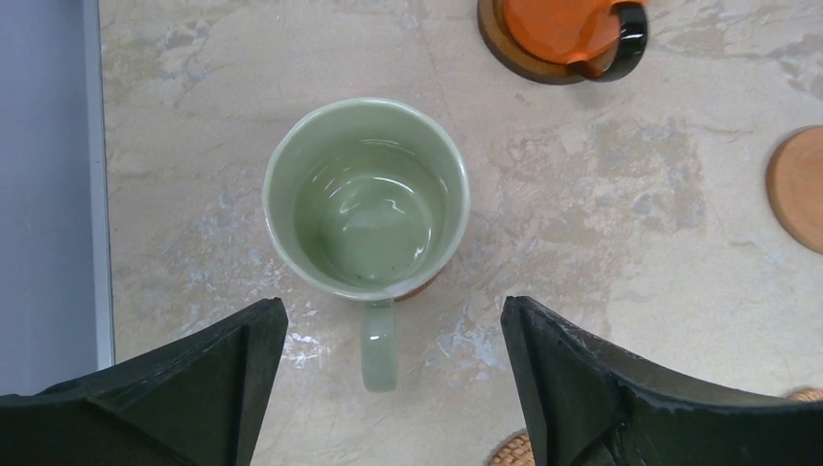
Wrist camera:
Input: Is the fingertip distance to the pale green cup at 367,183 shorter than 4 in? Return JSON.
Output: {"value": false}
